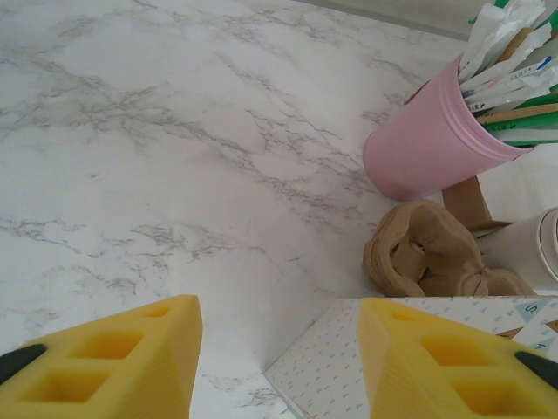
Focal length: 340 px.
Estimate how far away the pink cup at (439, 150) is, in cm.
35.1
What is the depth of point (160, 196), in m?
0.344
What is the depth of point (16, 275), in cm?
29.0
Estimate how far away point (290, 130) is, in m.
0.409
